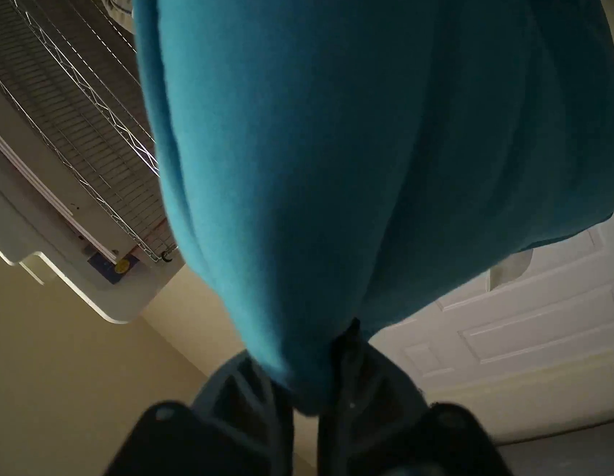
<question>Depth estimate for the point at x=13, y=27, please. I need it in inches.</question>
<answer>I'd say 32.5 inches.</answer>
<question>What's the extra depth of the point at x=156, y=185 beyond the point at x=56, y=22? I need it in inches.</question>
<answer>Roughly 12.8 inches.</answer>
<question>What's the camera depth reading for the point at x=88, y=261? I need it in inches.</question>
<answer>About 33.6 inches.</answer>
